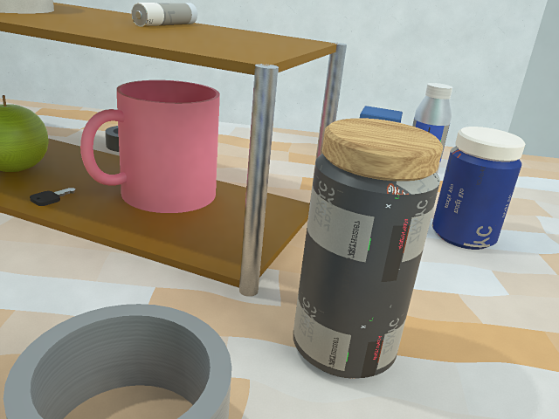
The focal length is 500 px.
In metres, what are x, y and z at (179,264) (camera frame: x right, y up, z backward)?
(-0.077, -0.043, -0.386)

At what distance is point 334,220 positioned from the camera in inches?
10.10

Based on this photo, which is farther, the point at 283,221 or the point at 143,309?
the point at 283,221

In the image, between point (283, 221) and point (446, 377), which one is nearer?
point (446, 377)

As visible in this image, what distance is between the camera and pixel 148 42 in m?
0.34

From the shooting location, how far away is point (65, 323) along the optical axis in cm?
24.7

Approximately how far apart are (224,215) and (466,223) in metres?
0.22

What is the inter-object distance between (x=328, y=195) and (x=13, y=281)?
24.1 cm

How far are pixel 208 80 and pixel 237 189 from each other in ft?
1.72

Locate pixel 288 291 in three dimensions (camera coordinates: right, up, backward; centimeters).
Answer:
(0.7, -6.1, -37.4)

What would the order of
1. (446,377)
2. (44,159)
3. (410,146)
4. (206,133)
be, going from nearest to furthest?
(410,146)
(446,377)
(206,133)
(44,159)

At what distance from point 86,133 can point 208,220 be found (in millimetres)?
126

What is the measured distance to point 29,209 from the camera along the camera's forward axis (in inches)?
17.21

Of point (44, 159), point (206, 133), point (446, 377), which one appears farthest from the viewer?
point (44, 159)

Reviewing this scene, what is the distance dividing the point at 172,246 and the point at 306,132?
400 mm

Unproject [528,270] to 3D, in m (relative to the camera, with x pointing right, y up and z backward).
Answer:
(0.217, -0.053, -0.437)

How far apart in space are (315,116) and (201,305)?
27.84 inches

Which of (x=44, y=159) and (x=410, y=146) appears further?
(x=44, y=159)

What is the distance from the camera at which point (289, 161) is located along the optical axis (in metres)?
0.63

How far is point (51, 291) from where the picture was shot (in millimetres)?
347

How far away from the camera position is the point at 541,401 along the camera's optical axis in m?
0.30

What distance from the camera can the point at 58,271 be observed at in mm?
370

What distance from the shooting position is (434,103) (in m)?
0.60
